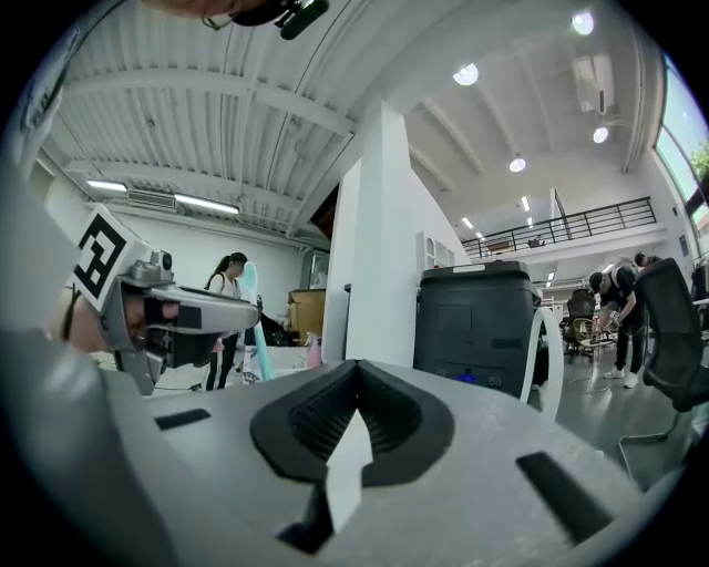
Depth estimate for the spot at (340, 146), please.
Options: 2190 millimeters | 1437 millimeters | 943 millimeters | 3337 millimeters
1437 millimeters
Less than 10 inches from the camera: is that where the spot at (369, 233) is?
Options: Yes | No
No
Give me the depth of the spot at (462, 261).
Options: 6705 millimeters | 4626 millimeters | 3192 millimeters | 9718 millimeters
3192 millimeters
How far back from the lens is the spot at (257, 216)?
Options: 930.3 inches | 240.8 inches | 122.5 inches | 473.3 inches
122.5 inches
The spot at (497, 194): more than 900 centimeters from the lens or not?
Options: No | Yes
No
